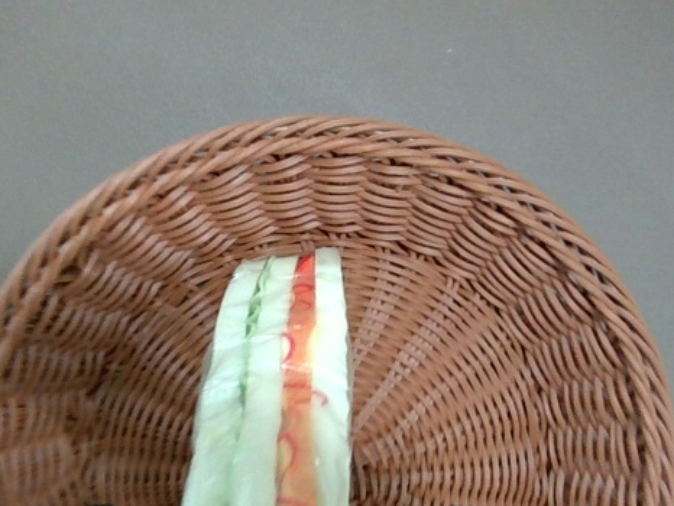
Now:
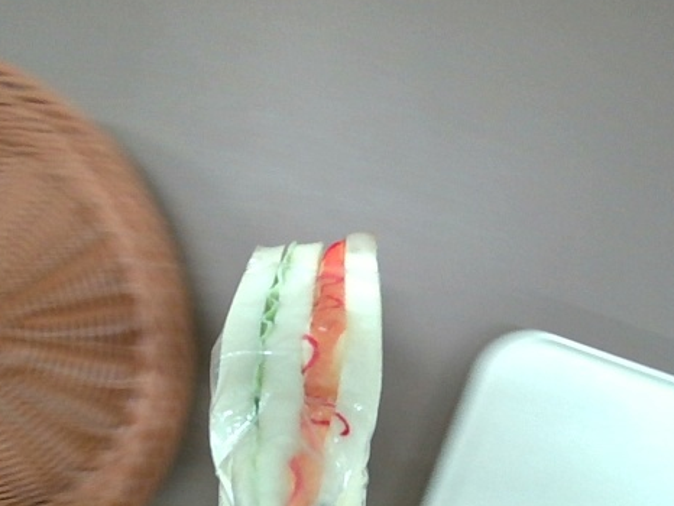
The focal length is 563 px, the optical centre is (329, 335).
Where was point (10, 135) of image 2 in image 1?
[503, 289]
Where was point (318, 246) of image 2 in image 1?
moved
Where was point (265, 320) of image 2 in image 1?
moved
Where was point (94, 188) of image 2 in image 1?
[578, 388]
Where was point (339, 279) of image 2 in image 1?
moved
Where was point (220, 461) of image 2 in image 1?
moved
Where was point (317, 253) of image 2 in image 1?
moved
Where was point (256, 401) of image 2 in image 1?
moved
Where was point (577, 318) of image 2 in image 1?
out of view
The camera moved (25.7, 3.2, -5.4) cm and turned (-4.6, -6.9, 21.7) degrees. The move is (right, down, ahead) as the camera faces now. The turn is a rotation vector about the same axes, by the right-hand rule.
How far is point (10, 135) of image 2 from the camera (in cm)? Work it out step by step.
Same point in image 1: (503, 289)
Lens distortion: small
Without the rotation = (503, 289) rotated by (4.6, 6.9, -21.7) degrees = (542, 163)
Shift in x = 542 − 10 = 532 px
Pixels from centre = 542 − 329 = 213 px
Depth = (focal length × move right − pixels from centre × move ahead) ÷ shift = (563 × 25.7 − 213 × (-5.4)) ÷ 532 = (14469.1 − (-1150.2)) ÷ 532 = 15619.3 ÷ 532 = 29.4 cm
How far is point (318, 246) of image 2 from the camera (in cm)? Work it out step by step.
Same point in image 1: it moved, so can't triangulate
Depth by eye ≈ 18.6 cm
